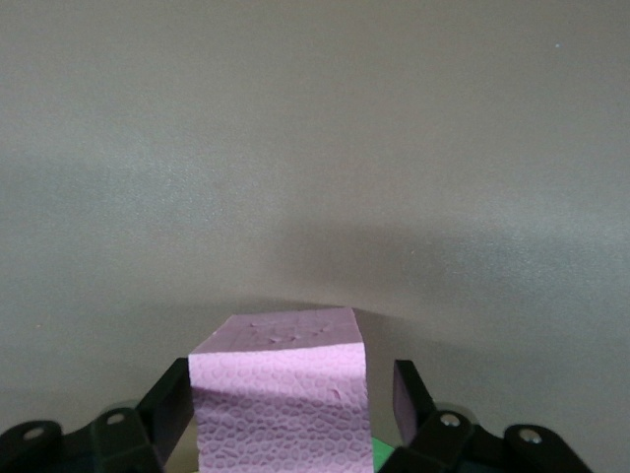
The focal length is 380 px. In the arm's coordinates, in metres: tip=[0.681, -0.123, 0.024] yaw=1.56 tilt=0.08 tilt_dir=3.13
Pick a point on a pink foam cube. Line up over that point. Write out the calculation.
Pink foam cube: pixel (281, 394)
Spot straight below the gripper: (294, 385)
Error right in the picture ≈ -0.002 m
Error up in the picture ≈ 0.010 m, after correcting for the viewing angle (in raw pixels, the point is below the landing spot)
Picture right, in the arm's axes = (cos(yaw), sin(yaw)) = (cos(1.56), sin(1.56)) = (0.011, 1.000)
Picture up, in the arm's axes = (-sin(yaw), cos(yaw)) = (-1.000, 0.011)
Move = error right × picture right + error up × picture up = -0.002 × (0.011, 1.000) + 0.010 × (-1.000, 0.011) = (-0.010, -0.002) m
New position = tip + move = (0.681, -0.123) + (-0.010, -0.002) = (0.671, -0.125) m
Length of the move = √((-0.010)² + (-0.002)²) = 0.010 m
Lined up before the move (within 0.02 m)? 0.010 < 0.02, so yes
